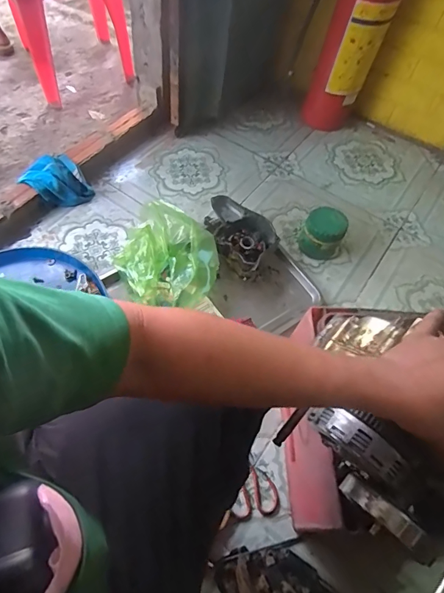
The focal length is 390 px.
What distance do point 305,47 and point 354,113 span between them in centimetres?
29.3

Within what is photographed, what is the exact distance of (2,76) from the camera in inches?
52.59

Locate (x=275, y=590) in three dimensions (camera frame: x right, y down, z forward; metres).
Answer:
(0.081, 0.468, 0.657)

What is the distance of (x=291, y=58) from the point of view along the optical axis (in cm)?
124.9

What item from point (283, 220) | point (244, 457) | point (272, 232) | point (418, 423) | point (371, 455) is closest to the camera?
point (418, 423)

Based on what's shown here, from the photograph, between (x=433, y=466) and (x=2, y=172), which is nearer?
(x=433, y=466)

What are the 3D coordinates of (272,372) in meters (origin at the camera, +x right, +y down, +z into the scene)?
(0.041, 0.064, 0.341)

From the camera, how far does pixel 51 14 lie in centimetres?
146.3

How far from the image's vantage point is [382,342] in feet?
1.553

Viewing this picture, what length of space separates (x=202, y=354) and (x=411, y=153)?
129.3 cm

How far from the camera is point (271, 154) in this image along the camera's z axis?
1221 millimetres

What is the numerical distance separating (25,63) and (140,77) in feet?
1.904

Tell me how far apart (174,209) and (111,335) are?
66.4cm

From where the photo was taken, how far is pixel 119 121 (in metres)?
1.159

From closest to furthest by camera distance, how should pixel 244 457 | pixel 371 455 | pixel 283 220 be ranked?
pixel 371 455
pixel 244 457
pixel 283 220

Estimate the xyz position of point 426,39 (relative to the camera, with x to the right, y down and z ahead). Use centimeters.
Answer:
(57.4, -73.2, 111.7)

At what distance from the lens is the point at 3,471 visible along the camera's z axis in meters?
0.203

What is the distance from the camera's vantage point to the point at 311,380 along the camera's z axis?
0.351 m

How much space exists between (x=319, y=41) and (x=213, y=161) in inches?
18.32

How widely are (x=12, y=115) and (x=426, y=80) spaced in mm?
1323

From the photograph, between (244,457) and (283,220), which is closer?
(244,457)

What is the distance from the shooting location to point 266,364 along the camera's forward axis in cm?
33.6

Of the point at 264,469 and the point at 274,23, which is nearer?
the point at 264,469
